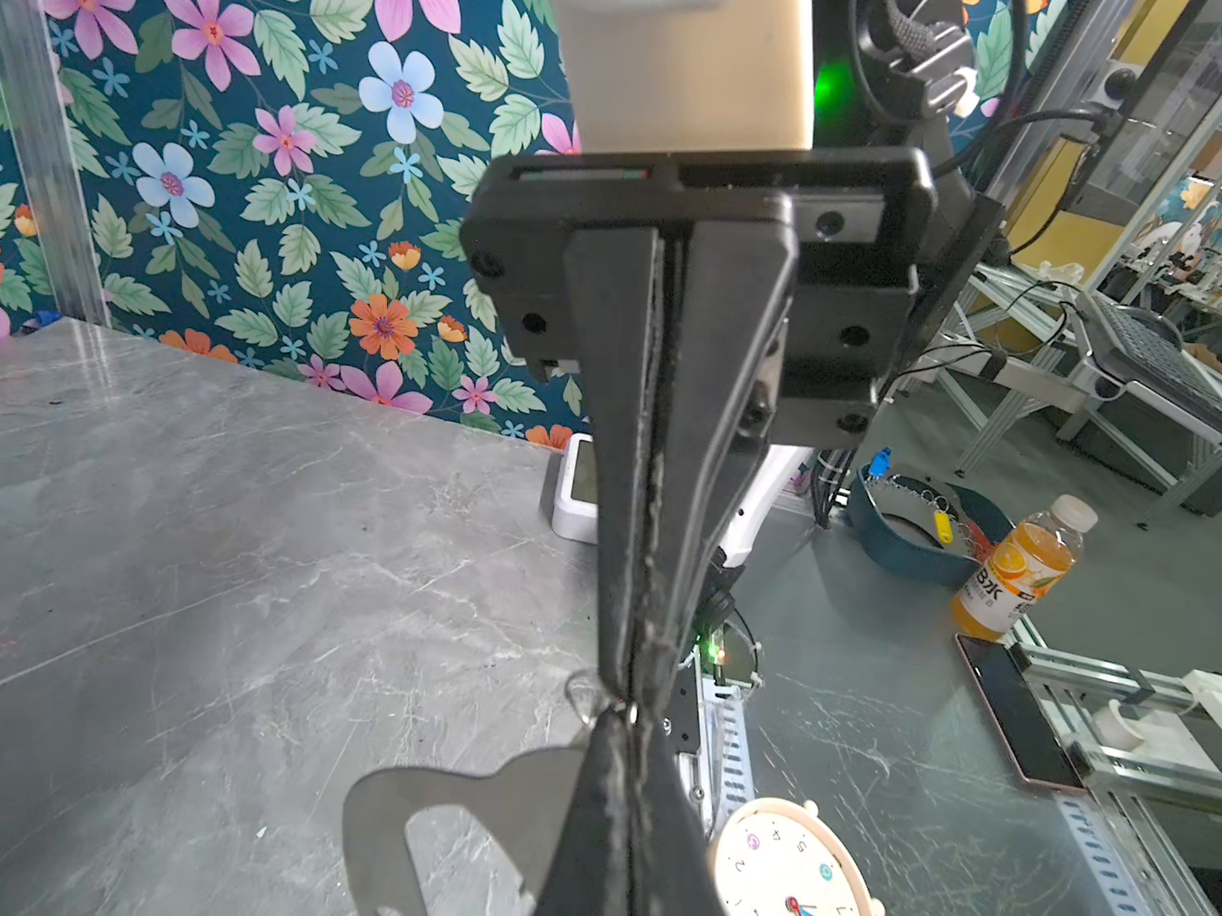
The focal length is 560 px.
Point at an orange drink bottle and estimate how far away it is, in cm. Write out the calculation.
Location: (1034, 556)
Endpoints: (960, 630), (1086, 504)
Span in pixels = √((1086 - 960)² + (630 - 504)²) = 178 px
Actual span ≈ 20.3 cm
Depth = focal length · actual span / span in pixels = 560 · 20.3 / 178 = 63.9 cm
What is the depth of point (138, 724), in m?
0.389
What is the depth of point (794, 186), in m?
0.129
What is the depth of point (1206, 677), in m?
0.734
